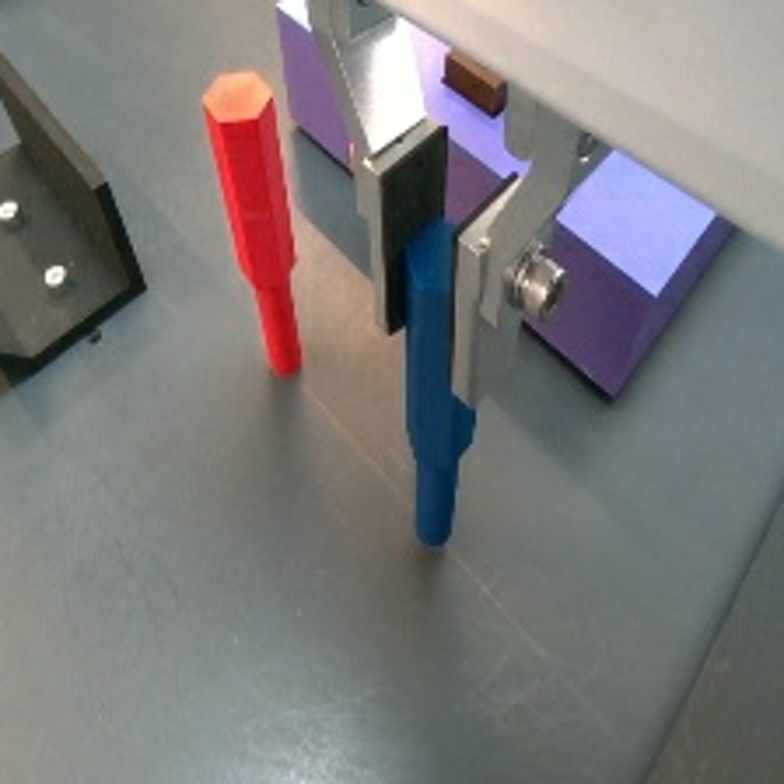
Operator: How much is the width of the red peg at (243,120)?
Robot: Around 2 cm, I'd say.
